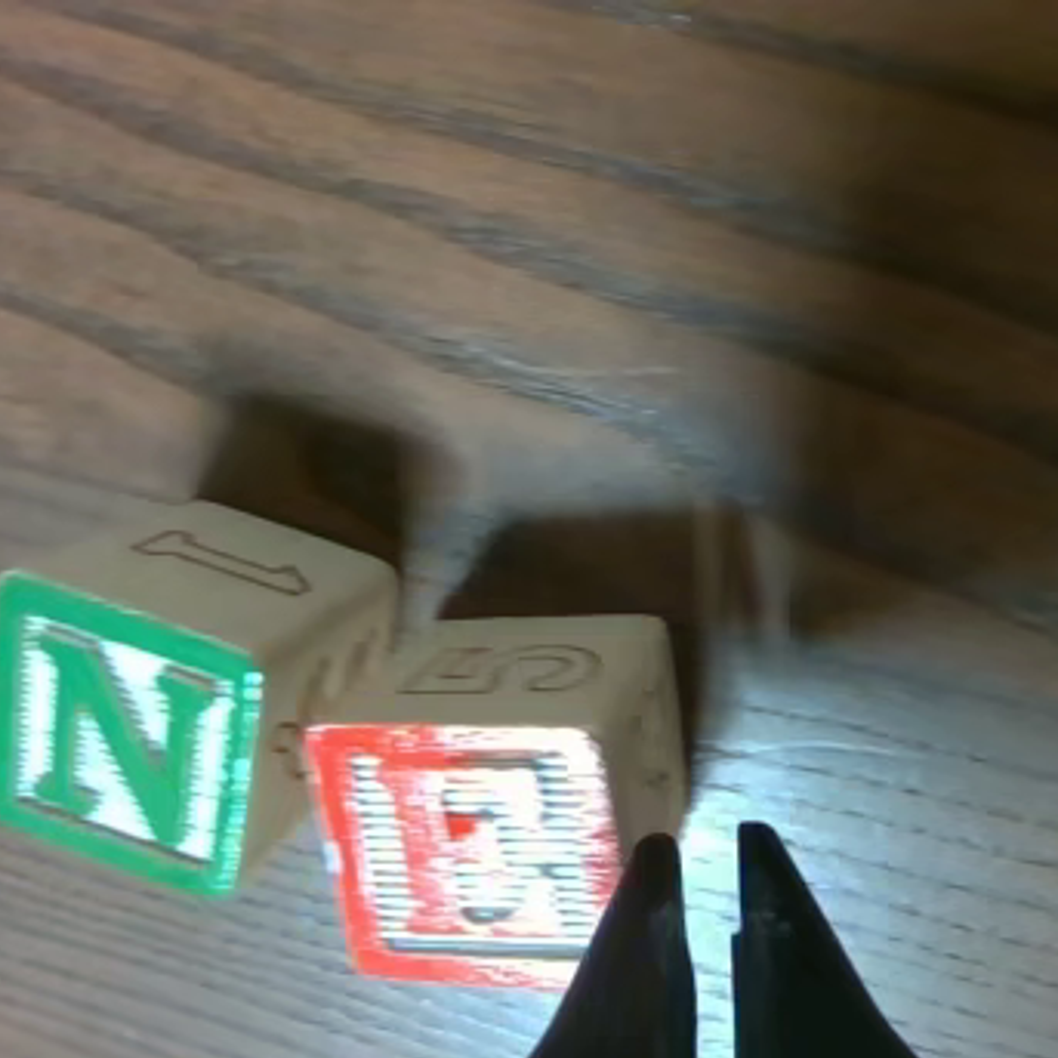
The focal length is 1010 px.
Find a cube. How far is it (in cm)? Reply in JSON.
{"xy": [186, 630], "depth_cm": 9.6}
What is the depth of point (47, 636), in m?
0.098
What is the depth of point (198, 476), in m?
0.124
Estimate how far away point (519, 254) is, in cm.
11.0
